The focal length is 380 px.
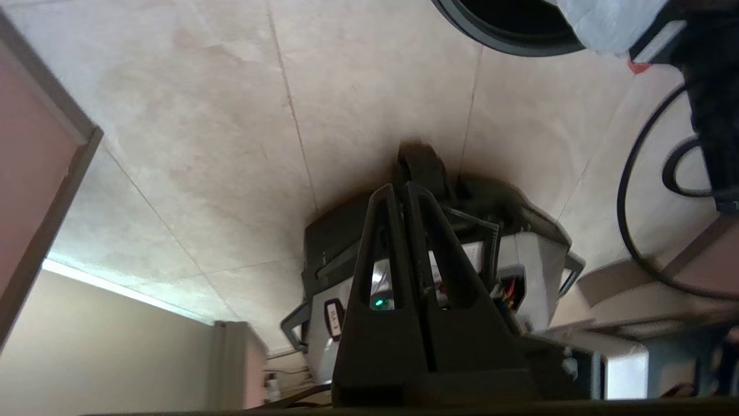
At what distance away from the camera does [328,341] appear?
0.501 metres

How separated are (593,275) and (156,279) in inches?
52.93

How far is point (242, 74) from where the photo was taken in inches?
21.63

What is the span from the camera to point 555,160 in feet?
2.642

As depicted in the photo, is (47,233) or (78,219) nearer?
(47,233)

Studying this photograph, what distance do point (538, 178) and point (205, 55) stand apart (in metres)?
0.706

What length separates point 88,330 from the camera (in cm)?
79.4

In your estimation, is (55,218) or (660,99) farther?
(660,99)

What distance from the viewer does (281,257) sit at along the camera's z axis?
89.2 centimetres

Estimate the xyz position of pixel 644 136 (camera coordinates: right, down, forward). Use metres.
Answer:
(0.591, -0.167, 0.791)

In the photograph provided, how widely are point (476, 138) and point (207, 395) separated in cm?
92.6

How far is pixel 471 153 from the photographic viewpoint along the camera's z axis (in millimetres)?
745

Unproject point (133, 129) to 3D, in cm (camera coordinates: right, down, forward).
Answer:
(-37.3, -13.5, 59.3)

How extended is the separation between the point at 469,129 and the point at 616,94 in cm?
28.3

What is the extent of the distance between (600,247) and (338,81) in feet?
3.279

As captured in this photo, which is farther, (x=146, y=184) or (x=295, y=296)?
(x=295, y=296)

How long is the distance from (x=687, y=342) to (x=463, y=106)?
45.6 centimetres

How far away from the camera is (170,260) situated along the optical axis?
0.840 meters

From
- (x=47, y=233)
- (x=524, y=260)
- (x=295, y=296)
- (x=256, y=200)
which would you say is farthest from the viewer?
(x=295, y=296)

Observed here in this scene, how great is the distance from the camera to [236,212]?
76.0 cm

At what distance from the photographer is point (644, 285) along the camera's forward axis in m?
1.191

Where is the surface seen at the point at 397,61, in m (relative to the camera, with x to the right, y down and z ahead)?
(0.045, -0.233, 0.570)

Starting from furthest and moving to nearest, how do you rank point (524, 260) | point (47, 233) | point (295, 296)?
point (295, 296)
point (524, 260)
point (47, 233)
